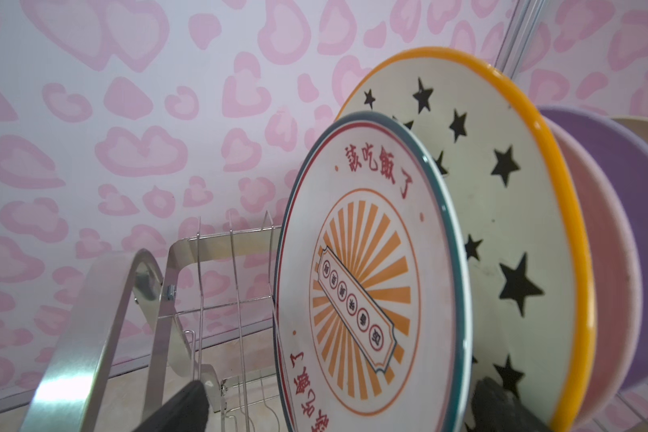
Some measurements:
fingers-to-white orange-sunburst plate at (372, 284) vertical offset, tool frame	Up 0.7 centimetres
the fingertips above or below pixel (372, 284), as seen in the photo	Below
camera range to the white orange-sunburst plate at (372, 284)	13.9 centimetres
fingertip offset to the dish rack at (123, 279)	Left 12.2 centimetres, up 0.3 centimetres, forward 6.3 centimetres
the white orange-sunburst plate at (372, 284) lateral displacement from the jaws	Right 1.6 centimetres
